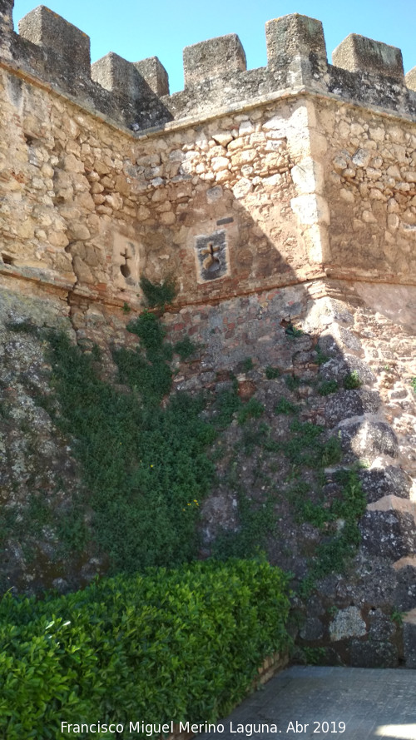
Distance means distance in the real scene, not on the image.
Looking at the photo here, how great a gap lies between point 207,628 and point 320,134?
217 inches

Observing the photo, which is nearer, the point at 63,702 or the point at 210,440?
the point at 63,702

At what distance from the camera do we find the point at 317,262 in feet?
23.0

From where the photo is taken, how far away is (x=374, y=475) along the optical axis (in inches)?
223

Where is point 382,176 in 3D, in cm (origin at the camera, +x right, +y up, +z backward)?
(205, 228, -771)

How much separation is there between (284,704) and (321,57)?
6.74 meters

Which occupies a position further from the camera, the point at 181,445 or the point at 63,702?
the point at 181,445

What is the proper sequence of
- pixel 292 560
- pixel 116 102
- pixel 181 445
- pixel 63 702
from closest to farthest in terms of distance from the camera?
1. pixel 63 702
2. pixel 292 560
3. pixel 181 445
4. pixel 116 102

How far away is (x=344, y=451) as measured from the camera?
591 centimetres

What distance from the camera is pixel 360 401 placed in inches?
242

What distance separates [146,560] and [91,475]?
894mm

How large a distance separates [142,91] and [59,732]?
7311mm

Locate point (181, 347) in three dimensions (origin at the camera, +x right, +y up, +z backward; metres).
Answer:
(-0.29, 0.25, -7.29)

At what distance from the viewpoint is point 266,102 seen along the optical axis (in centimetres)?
742

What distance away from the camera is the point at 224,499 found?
6039 mm

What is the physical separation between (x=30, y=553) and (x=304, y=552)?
2228 mm

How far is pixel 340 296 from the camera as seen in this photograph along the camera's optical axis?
22.7 ft

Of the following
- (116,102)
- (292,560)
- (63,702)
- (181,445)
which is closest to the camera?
(63,702)

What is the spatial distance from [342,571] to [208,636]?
157cm

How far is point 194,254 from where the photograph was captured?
25.0 feet

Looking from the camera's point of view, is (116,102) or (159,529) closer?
(159,529)

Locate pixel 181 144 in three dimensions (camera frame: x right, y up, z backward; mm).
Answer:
(-312, 2686, -7789)

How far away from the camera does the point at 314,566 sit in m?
5.39
